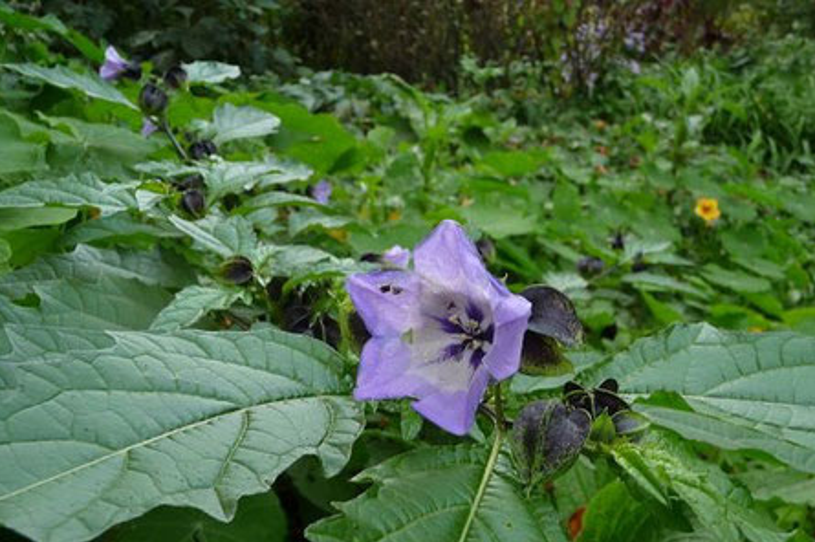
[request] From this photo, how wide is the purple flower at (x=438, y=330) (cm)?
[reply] It's about 3.8 cm across.
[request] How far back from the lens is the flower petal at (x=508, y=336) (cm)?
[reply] Somewhere near 22.8 cm.
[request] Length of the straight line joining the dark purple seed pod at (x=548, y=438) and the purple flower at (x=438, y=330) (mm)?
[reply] Close to 31 mm.
